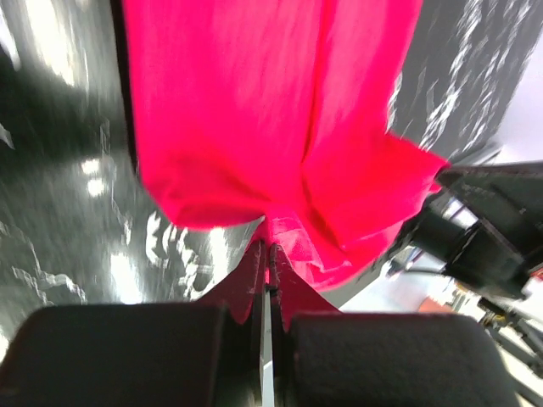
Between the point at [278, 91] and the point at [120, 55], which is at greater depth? point at [278, 91]
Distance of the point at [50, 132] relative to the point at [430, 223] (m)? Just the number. 0.457
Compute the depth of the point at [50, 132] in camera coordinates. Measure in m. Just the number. 0.139
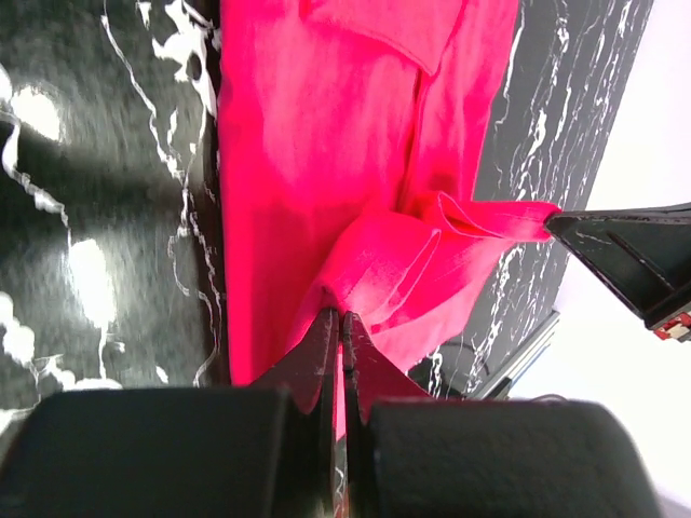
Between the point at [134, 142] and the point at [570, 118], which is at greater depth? point at [570, 118]
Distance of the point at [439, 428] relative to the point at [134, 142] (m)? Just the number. 0.153
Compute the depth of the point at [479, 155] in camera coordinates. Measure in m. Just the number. 0.312
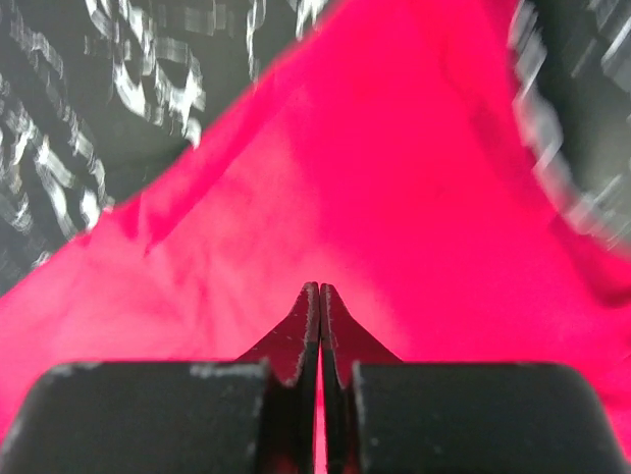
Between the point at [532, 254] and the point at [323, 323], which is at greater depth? point at [532, 254]
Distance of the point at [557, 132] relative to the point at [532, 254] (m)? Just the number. 0.052
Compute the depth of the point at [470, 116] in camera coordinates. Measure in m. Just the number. 0.163
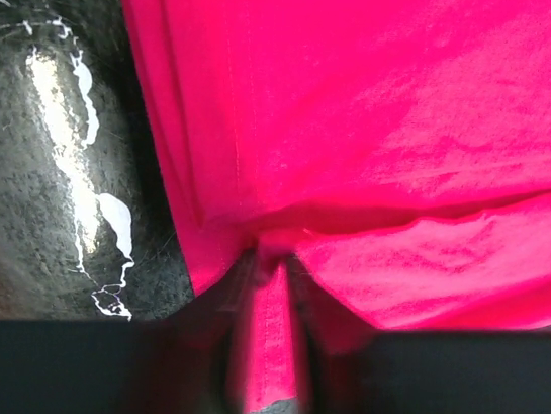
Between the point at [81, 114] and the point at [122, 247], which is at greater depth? point at [122, 247]
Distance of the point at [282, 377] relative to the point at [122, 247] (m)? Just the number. 0.106
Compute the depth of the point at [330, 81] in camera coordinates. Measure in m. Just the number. 0.131
